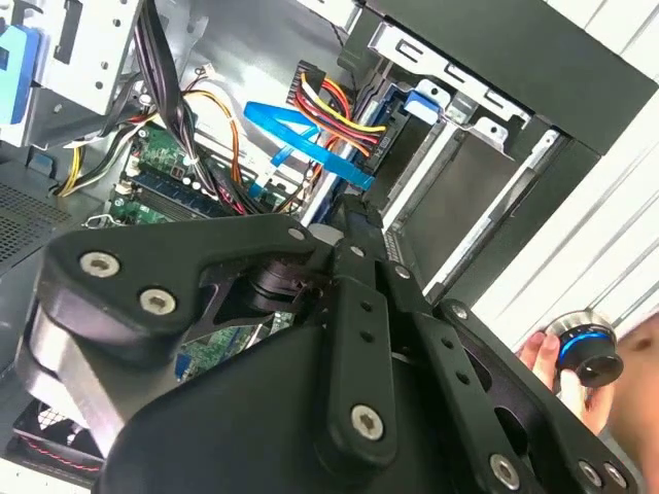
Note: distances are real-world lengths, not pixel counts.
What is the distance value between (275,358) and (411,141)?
163mm

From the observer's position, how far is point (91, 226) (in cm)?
35.2

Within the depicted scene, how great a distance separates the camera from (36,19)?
18.1 cm

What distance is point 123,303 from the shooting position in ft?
0.215

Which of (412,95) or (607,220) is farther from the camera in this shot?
(607,220)

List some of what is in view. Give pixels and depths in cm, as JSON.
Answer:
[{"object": "small round knob", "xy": [587, 353], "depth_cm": 40.2}]

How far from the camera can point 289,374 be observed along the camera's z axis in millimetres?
73

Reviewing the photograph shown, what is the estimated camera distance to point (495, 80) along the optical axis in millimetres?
178

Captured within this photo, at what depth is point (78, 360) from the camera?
0.064m

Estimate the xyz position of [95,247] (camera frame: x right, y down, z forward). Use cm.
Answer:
(-4.1, 0.0, 7.2)

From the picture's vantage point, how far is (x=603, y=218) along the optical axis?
38.9 centimetres

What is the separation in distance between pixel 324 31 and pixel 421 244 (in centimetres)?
18.6

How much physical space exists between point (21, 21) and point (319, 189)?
15.8 cm

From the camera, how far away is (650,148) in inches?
14.12

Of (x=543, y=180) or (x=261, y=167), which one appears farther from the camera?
(x=261, y=167)

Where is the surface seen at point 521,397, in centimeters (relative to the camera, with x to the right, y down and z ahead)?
(4.6, 3.6, 9.7)

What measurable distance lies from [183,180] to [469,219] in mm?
238
